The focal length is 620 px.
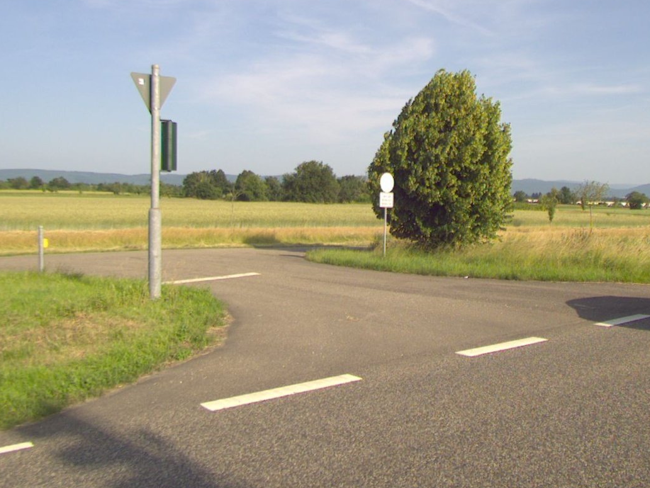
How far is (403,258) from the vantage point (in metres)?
19.0

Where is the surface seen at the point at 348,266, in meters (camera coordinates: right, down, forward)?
(0.74, 0.64, 18.59)

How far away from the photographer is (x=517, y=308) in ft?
34.8

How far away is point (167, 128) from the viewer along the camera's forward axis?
11.2 m

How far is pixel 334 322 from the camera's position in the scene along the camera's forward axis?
30.6 ft

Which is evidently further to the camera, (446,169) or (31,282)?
(446,169)

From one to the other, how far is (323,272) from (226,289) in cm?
380

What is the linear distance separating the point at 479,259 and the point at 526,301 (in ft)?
23.6

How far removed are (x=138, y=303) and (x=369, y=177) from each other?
13562mm

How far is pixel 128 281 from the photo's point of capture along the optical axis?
45.2 feet

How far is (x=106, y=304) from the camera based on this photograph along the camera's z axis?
1038cm

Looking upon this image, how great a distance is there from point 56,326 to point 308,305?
13.7 ft

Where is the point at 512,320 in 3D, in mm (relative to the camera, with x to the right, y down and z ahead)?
(2803, 1101, 9230)

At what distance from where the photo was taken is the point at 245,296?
12.5 meters

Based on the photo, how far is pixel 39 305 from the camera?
9.96 m

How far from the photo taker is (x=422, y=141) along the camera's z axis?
22868 millimetres

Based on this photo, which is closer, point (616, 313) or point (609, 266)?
point (616, 313)

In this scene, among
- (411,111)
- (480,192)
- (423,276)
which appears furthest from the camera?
(411,111)

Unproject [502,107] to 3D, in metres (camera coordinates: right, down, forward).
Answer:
(6.64, -4.88, 22.92)

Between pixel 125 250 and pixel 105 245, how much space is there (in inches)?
154

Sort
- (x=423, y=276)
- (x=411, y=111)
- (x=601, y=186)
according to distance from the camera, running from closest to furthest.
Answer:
(x=423, y=276) < (x=411, y=111) < (x=601, y=186)

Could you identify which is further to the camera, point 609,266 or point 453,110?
point 453,110

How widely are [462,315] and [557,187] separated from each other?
63.7 meters
